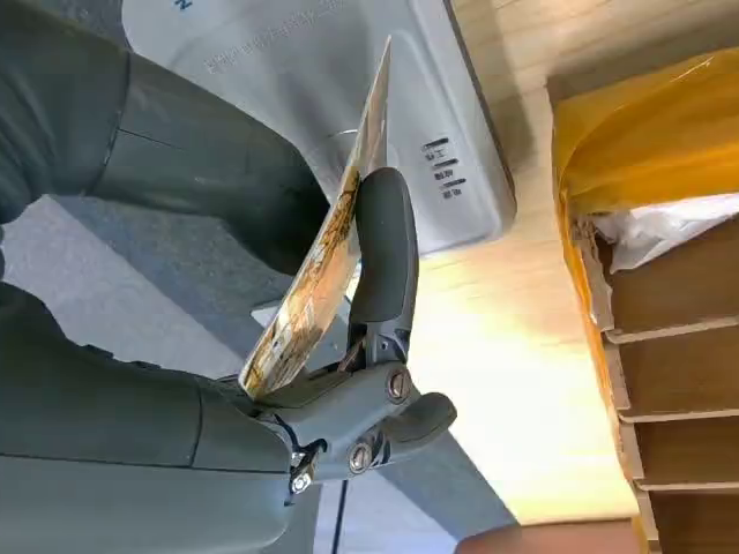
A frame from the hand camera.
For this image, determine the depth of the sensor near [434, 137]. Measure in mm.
154 mm
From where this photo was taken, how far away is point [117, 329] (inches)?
69.3 in
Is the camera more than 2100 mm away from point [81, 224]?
No
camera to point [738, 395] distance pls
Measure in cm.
13.6 cm
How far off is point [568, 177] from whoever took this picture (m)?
0.143 m
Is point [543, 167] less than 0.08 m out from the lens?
No
